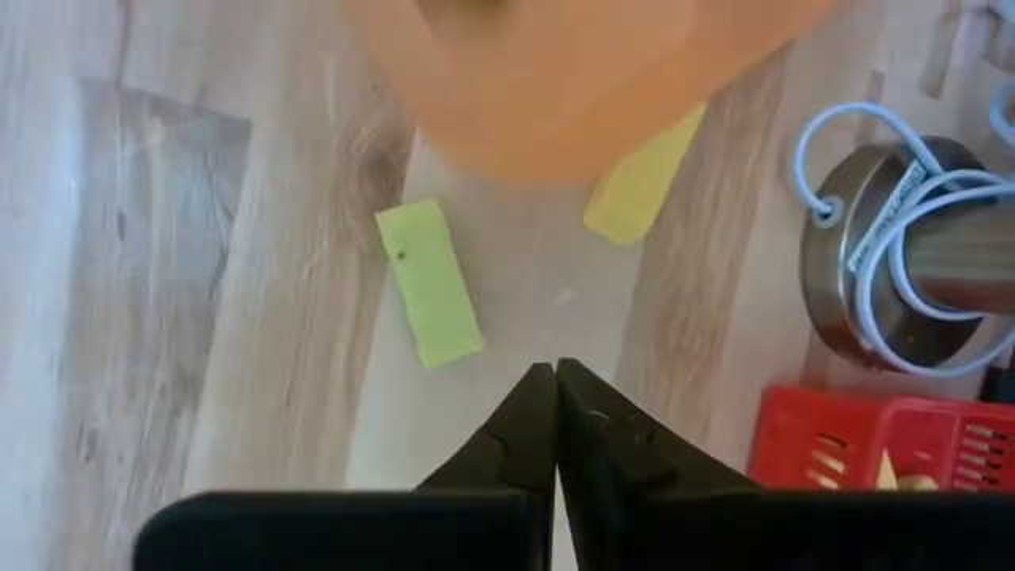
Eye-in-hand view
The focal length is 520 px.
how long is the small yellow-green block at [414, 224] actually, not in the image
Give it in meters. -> About 0.052 meters, I think.
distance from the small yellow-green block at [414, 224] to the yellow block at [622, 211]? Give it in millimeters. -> 68 millimeters
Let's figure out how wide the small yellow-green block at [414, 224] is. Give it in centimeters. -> About 1.9 centimeters across.
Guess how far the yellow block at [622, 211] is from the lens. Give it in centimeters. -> Maybe 17.2 centimeters.
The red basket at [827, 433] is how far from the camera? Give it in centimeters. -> Somewhere near 18.1 centimeters.
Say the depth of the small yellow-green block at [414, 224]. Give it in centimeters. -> Around 15.9 centimeters.
